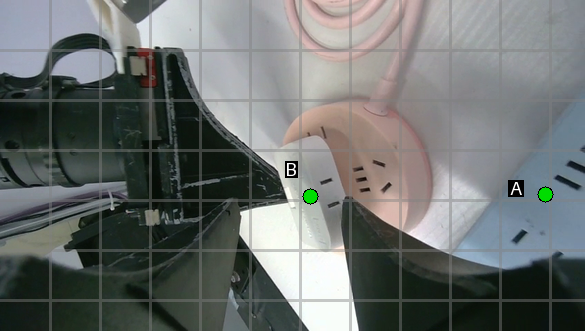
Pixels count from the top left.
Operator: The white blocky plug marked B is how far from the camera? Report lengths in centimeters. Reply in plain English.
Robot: Roughly 16 cm from the viewpoint.
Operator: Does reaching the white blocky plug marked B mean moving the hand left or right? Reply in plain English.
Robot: right
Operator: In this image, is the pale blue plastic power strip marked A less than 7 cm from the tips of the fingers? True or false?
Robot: False.
